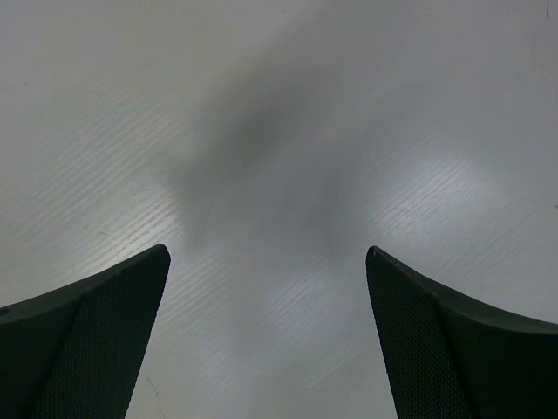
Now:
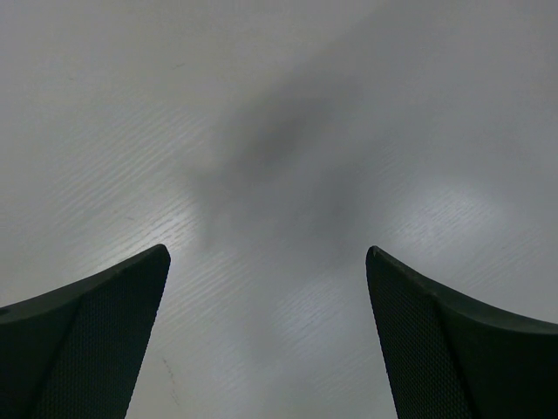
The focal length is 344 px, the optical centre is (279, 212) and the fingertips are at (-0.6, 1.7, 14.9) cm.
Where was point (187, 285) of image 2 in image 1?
[174, 288]
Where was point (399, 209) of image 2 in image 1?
[391, 192]
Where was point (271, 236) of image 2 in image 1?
[259, 231]
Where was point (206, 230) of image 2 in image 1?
[192, 227]
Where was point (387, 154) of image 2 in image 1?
[376, 137]
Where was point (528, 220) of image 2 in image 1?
[523, 199]
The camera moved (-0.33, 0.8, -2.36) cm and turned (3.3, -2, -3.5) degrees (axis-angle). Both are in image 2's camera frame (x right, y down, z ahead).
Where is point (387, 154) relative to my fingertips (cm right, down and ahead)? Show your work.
Same point in image 1: (376, 137)
Lens distortion: small
Corrected for the turn = (376, 137) rotated by (-3.3, 2, 3.5) degrees = (392, 163)
Shift in y = 163 - 154 = 9 px, too small to triangulate
Estimated depth ≈ 27.5 cm
Right of the camera = (x - centre x) · depth / focal length = (387 - 279) · 27.5 / 344 = 8.6 cm
Down from the camera = (y - centre y) · depth / focal length = (154 - 212) · 27.5 / 344 = -4.6 cm
From the fingertips = (right, down, depth) - fingertips = (8.6, -4.6, 27.5) - (-0.6, 1.7, 14.9) = (9.2, -6.3, 12.6) cm
Would the fingertips close on that exact spot? no
